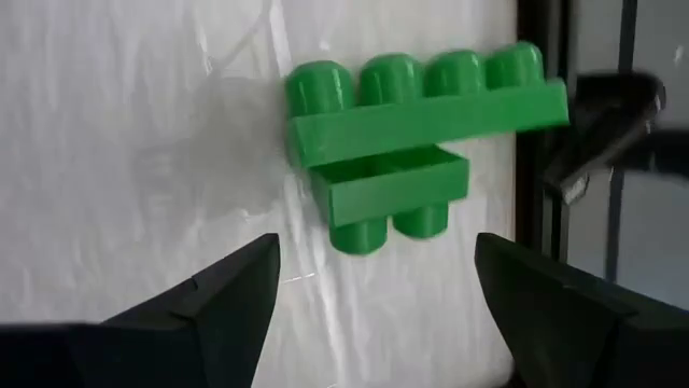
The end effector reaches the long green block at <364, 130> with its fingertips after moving 0.2 centimetres left, 3.0 centimetres up and 4.1 centimetres forward.
